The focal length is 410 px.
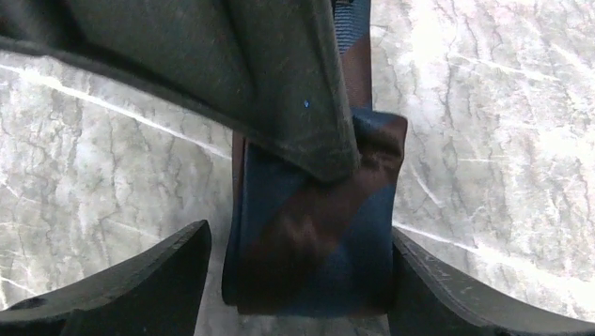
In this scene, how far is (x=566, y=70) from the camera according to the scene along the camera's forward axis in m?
0.162

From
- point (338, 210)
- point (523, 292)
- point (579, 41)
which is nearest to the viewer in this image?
point (338, 210)

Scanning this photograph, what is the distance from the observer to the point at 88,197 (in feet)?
0.546

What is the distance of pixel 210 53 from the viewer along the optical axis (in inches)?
3.63

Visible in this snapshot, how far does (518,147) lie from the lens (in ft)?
0.512

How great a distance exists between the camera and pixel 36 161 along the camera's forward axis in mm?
172

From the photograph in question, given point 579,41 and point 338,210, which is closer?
point 338,210

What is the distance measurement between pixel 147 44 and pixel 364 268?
0.262 ft

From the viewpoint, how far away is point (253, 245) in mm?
113

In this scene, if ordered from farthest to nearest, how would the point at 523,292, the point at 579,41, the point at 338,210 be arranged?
the point at 579,41
the point at 523,292
the point at 338,210

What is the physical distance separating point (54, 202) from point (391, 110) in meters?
0.142

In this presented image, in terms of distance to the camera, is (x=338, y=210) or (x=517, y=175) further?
(x=517, y=175)

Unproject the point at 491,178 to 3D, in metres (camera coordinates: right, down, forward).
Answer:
(0.075, 0.004, 0.154)

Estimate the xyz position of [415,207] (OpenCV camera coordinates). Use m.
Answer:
(0.045, 0.015, 0.154)

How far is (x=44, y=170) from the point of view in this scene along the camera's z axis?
0.171 meters

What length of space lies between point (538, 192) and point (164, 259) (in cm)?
13.6

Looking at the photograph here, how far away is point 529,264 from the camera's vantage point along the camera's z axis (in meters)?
0.145

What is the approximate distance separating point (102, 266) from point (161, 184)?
0.039 metres

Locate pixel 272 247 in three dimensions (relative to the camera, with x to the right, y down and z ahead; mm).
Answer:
(-7, 22, 114)

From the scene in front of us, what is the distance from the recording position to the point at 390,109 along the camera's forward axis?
0.164 metres

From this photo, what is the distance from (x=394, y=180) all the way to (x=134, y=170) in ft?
0.350

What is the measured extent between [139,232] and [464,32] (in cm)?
15.6
